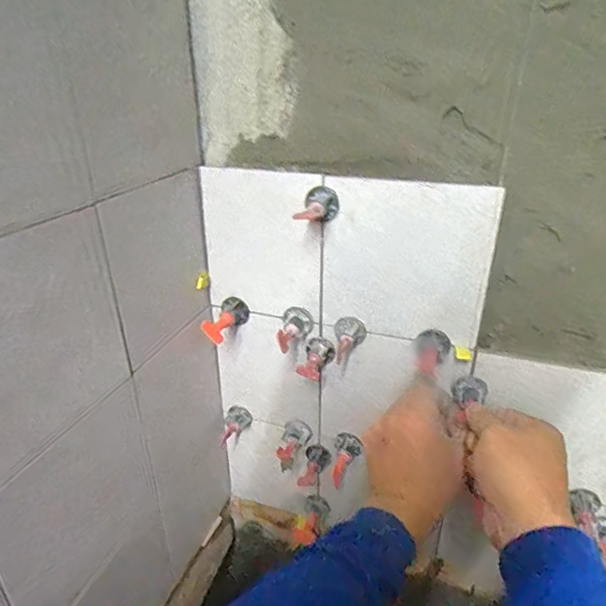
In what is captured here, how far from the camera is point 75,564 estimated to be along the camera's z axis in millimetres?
371

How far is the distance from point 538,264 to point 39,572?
46.3cm

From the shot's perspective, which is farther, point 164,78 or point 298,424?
point 298,424

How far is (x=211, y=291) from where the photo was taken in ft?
1.635

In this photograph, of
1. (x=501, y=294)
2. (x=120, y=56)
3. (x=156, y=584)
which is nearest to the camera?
(x=120, y=56)

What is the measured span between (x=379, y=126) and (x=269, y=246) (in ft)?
0.493

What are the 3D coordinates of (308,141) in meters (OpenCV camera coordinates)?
(0.005, -0.146, 0.416)

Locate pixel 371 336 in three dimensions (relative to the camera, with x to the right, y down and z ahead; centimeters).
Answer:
(6.8, 3.3, 45.8)

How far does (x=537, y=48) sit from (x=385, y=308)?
0.237 meters

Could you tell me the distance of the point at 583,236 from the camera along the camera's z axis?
1.235 ft

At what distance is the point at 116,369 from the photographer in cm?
37.4

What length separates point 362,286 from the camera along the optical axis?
43.8 centimetres

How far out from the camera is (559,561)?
26.8cm

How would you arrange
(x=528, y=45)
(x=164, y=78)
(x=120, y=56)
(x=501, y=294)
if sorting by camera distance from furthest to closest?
(x=501, y=294), (x=164, y=78), (x=528, y=45), (x=120, y=56)

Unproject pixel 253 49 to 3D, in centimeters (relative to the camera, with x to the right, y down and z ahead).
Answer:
(-4.4, -22.3, 40.5)

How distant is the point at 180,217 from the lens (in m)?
0.432

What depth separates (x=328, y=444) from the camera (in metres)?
0.533

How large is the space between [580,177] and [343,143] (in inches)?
7.56

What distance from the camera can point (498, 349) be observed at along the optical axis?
0.433 m

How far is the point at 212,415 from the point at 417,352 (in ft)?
0.830

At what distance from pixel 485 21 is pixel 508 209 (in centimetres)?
14.2

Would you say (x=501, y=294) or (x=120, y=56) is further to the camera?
(x=501, y=294)

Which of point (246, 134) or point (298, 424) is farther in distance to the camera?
point (298, 424)
